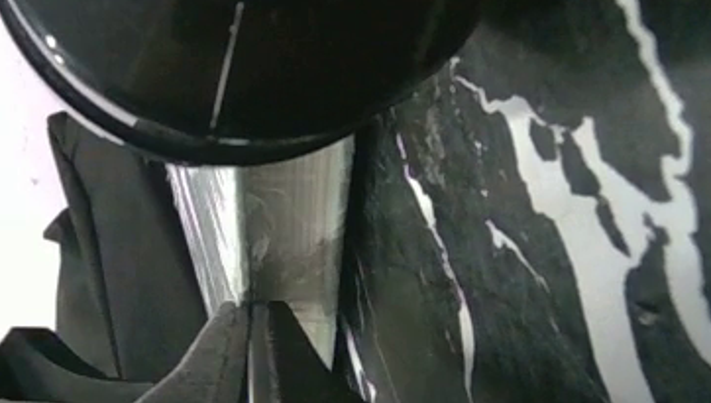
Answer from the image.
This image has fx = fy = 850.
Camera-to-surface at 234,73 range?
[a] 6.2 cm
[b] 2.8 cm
a
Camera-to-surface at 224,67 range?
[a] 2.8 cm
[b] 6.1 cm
b
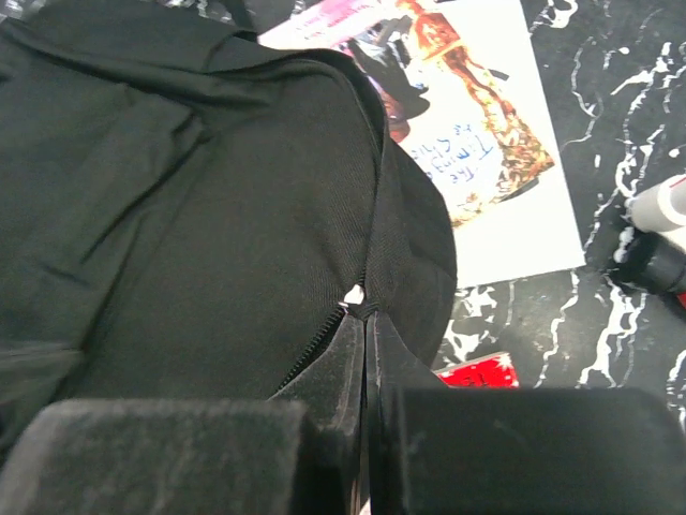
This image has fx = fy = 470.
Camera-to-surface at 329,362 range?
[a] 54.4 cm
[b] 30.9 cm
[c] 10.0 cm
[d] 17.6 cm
c
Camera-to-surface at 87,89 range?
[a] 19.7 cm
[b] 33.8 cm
b
